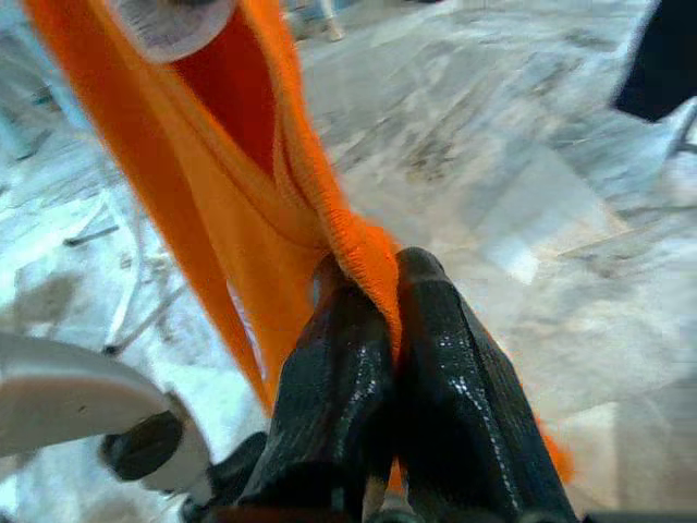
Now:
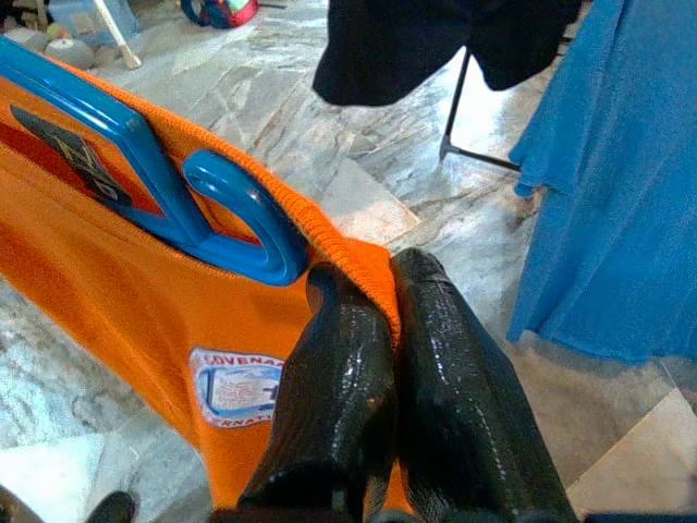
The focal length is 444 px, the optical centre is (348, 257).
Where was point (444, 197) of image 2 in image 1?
[667, 206]
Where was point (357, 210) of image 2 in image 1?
[548, 206]
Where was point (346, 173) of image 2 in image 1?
[541, 163]
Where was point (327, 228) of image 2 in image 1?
moved
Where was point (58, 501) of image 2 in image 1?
[217, 423]
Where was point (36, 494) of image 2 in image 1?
[202, 411]
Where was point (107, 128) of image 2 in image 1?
moved
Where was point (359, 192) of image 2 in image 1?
[554, 185]
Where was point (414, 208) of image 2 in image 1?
[622, 213]
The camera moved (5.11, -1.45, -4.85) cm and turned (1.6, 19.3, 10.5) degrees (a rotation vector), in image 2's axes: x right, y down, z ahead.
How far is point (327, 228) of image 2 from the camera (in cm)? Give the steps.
Same point in image 1: it moved, so can't triangulate
Depth by eye ~ 8.2 cm
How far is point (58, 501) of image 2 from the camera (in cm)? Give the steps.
Same point in image 1: (217, 423)
Lens distortion: small
Corrected for the turn = (217, 423) rotated by (-1.6, -19.3, -10.5) degrees = (70, 507)
Parallax in x = 70 - 58 = 12 px
Pixels from centre = 70 - 348 = -278 px
Depth = (focal length * move right - pixels from centre * move ahead) / parallax = (444 * 5.11 - (-278) * (-4.85)) / 12 = (2268.84 - 1348.3) / 12 = 920.54 / 12 = 76.7 cm
